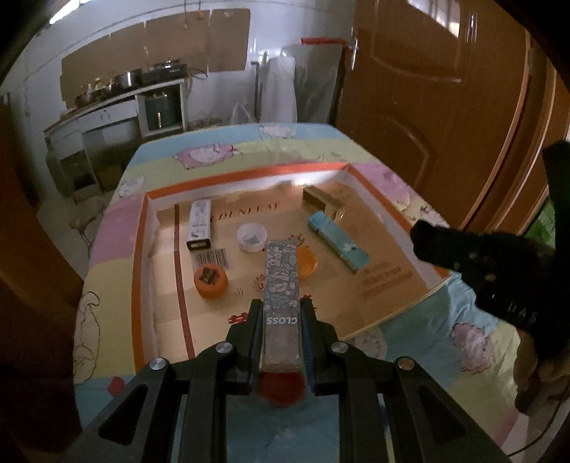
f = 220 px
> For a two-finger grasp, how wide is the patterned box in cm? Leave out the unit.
1.9
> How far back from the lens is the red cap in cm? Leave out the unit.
13.4
